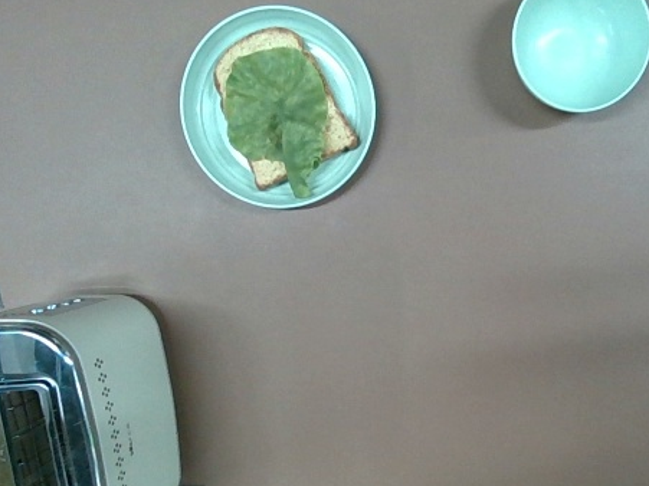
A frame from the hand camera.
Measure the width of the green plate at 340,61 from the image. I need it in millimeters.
199 millimeters
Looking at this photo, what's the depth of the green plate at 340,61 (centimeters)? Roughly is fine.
57 centimeters
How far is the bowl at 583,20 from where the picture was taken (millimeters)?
569 millimeters
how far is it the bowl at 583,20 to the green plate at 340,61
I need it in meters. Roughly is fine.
0.25 meters
